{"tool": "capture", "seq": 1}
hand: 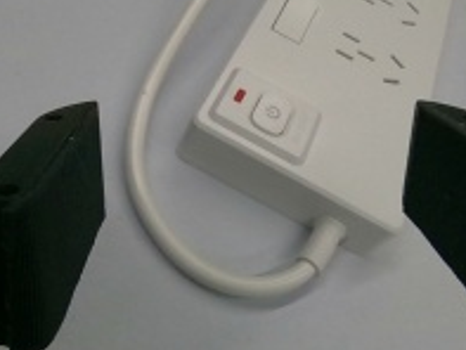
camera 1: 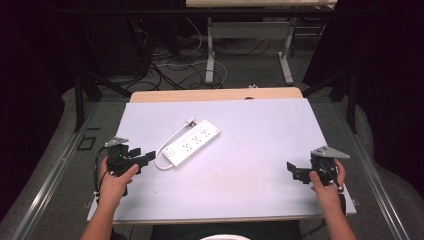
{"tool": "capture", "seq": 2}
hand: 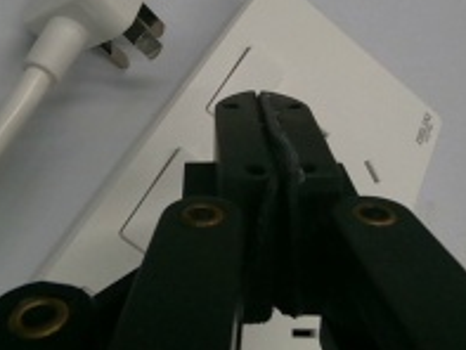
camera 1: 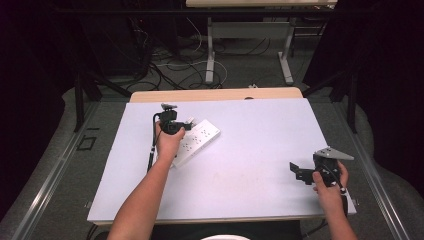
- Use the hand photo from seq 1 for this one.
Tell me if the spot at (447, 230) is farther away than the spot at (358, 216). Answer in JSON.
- {"value": false}
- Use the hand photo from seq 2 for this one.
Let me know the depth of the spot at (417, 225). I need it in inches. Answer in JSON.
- {"value_in": 2.9}
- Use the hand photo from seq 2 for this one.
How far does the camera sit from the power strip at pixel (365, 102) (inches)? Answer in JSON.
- {"value_in": 6.9}
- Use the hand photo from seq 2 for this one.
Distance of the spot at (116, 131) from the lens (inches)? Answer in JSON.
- {"value_in": 6.3}
